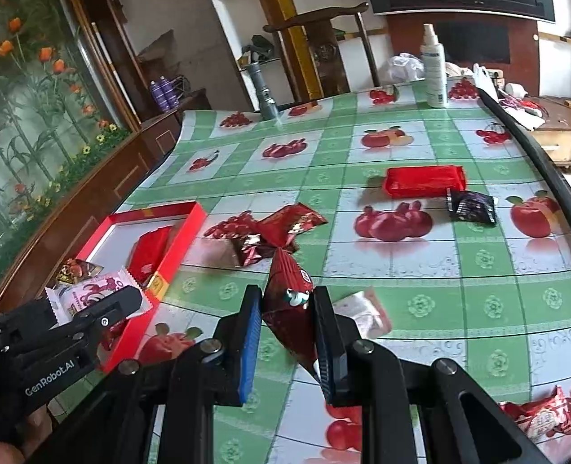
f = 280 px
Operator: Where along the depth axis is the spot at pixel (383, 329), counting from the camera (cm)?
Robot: 19 cm
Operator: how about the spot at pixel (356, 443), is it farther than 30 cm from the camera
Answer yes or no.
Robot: no
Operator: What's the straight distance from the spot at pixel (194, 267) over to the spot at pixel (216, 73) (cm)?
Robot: 168 cm
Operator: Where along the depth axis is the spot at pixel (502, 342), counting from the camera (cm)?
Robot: 15 cm
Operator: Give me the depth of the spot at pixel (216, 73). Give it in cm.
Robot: 157 cm
